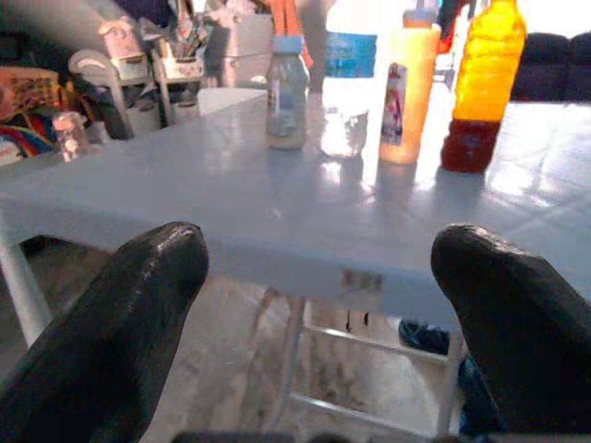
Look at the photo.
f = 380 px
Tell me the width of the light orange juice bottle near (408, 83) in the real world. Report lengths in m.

approximately 0.048 m

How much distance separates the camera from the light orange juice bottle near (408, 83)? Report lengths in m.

approximately 0.400 m

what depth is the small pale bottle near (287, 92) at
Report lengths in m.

approximately 0.453 m

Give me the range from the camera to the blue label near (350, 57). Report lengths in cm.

approximately 40.6 cm

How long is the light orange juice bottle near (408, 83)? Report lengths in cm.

approximately 14.9 cm

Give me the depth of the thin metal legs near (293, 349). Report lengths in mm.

approximately 859 mm

